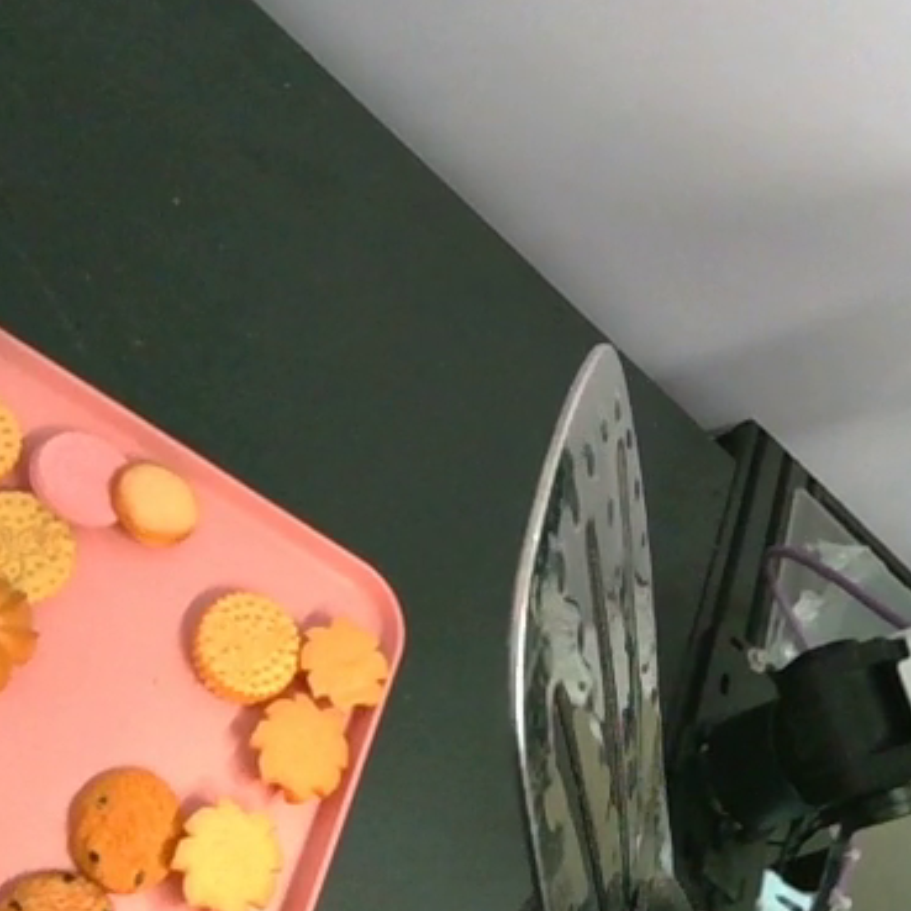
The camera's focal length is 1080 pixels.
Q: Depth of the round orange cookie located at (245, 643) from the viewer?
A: ~45.7 centimetres
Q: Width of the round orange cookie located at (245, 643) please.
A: ~4.4 centimetres
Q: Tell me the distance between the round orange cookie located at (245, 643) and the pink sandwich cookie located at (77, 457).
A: ~10.6 centimetres
